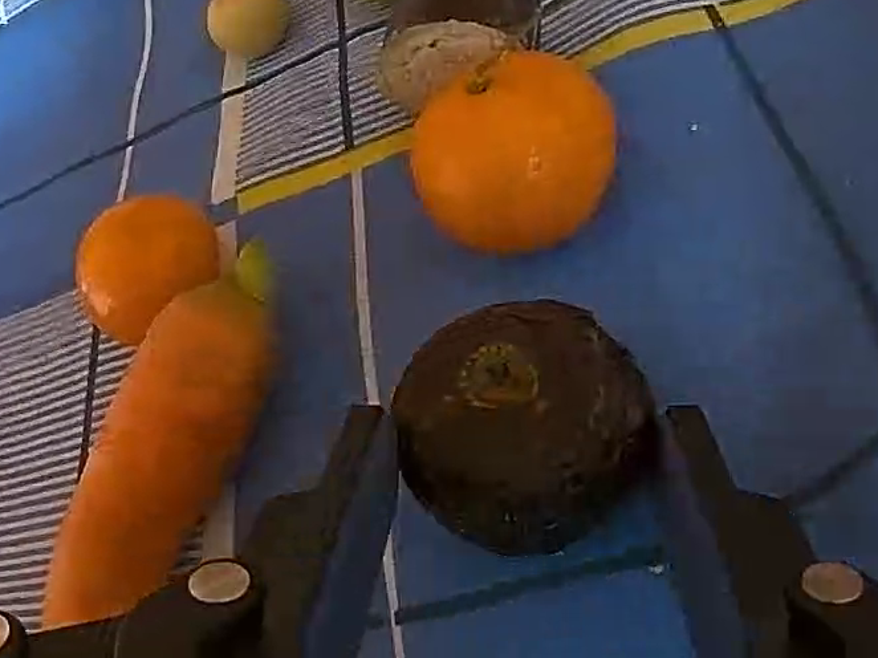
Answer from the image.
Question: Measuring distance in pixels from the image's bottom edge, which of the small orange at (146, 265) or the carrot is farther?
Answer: the small orange

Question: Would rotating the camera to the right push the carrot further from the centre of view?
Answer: yes

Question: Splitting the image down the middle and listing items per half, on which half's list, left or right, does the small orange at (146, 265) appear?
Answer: left

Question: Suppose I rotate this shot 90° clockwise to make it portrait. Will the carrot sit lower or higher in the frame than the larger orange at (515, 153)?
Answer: higher

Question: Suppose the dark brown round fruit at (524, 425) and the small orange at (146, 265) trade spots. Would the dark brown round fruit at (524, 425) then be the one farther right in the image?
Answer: no

